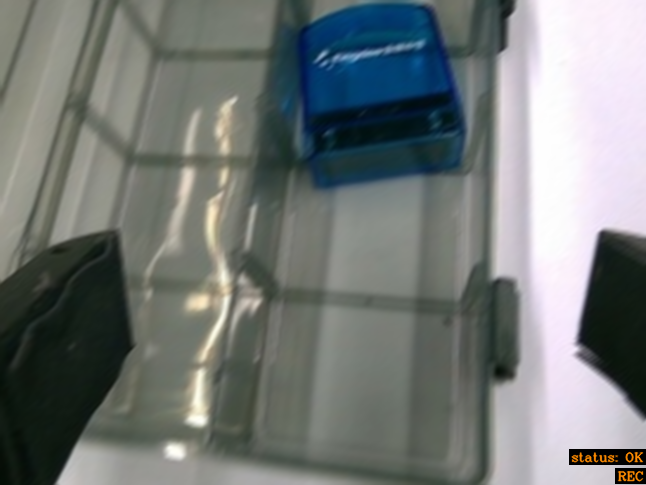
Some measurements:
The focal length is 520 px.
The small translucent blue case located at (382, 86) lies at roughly 0.166 meters from the camera.
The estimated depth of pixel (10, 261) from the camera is 0.195 meters.
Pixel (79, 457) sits 0.168 meters from the camera.
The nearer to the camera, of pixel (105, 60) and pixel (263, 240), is pixel (263, 240).
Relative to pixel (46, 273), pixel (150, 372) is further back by 0.093 meters.
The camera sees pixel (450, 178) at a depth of 0.178 meters.
